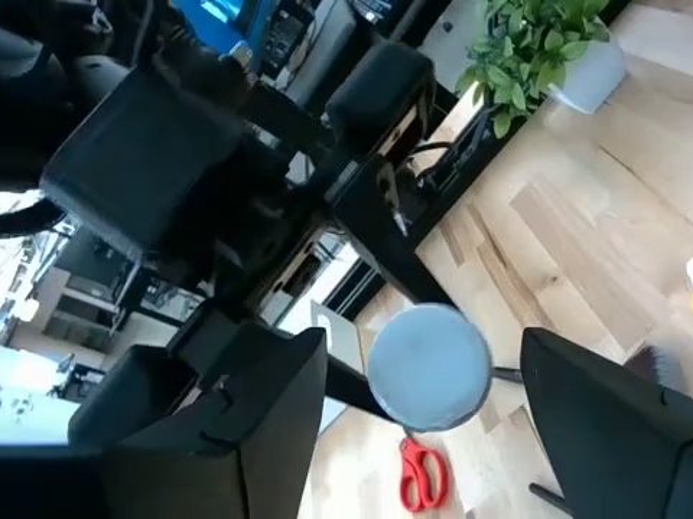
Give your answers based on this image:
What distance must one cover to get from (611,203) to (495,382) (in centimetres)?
17.7

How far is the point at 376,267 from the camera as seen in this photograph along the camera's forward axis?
181 millimetres

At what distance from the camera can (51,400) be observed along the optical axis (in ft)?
15.79

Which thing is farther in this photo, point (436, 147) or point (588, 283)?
point (436, 147)

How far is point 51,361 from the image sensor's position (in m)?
5.10

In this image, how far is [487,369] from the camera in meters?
0.10

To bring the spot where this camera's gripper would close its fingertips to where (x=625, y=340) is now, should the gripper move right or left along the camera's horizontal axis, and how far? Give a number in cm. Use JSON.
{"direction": "right", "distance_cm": 17.3}

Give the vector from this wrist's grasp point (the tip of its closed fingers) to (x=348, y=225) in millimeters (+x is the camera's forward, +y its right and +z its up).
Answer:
(59, -18, 32)

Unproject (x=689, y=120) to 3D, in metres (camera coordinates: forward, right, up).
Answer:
(0.335, 0.262, 0.107)

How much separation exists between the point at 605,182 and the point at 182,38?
36.7cm

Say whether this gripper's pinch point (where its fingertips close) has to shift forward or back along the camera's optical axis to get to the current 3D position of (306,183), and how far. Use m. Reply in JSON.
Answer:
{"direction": "forward", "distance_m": 0.070}

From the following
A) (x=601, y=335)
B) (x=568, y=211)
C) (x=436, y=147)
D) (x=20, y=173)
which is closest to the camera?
(x=20, y=173)

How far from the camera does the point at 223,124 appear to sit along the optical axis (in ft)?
0.42

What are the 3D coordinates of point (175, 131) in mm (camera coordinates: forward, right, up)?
(126, -44, 33)

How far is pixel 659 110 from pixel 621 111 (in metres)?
0.04

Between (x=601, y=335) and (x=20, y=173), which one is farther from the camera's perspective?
(x=601, y=335)

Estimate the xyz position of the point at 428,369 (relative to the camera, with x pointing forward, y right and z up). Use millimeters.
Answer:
(100, 18, -24)

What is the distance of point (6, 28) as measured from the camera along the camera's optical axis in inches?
7.18

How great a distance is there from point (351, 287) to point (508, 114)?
1.085 ft

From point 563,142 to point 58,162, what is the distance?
446 millimetres

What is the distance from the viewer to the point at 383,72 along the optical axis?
17.2cm

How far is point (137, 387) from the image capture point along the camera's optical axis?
0.528ft

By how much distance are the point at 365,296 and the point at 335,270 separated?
5.68 inches

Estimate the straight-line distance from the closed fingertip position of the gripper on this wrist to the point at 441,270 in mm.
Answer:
435

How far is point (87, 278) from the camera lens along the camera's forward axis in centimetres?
422.0

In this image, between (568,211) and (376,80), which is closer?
(376,80)

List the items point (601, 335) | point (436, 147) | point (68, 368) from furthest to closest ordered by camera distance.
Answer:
1. point (68, 368)
2. point (436, 147)
3. point (601, 335)
